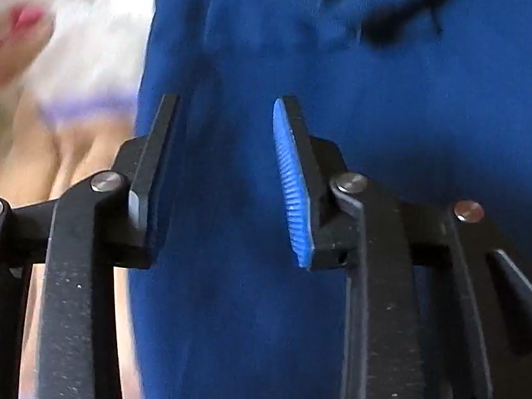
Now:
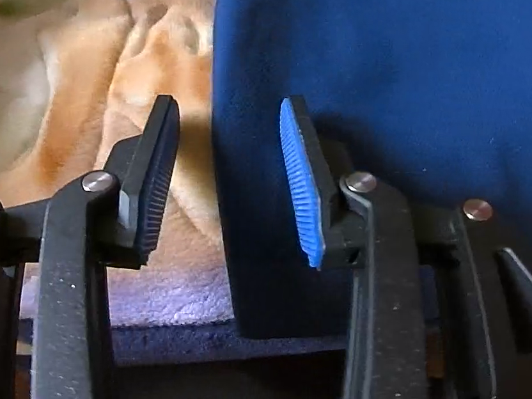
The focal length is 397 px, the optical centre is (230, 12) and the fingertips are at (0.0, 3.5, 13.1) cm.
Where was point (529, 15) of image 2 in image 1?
[484, 112]
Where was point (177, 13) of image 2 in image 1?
[100, 150]
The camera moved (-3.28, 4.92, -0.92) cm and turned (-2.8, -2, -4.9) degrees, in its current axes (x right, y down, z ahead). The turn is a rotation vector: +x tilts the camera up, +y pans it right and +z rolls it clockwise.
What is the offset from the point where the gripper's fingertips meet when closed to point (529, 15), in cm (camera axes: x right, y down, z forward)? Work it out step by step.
Same point in image 1: (484, 112)
Lens distortion: too large to triangulate
Depth: about 15.9 cm
Right of the camera: about 15.2 cm
Down from the camera: about 0.1 cm
Offset = (right, down, depth) - fingertips = (15.2, 0.1, 15.9) - (0.0, 3.5, 13.1) = (15.2, -3.4, 2.8) cm
Would the fingertips close on that exact spot? no
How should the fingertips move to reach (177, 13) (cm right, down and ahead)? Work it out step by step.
Same point in image 1: (100, 150)
Lens distortion: too large to triangulate
Depth: about 17.7 cm
Right of the camera = (x - centre x) * depth / focal length = (177 - 230) * 17.7 / 397 = -2.4 cm
Down from the camera = (y - centre y) * depth / focal length = (13 - 12) * 17.7 / 397 = 0.0 cm
Offset = (right, down, depth) - fingertips = (-2.4, 0.0, 17.7) - (0.0, 3.5, 13.1) = (-2.4, -3.5, 4.6) cm
Would the fingertips close on that exact spot? no
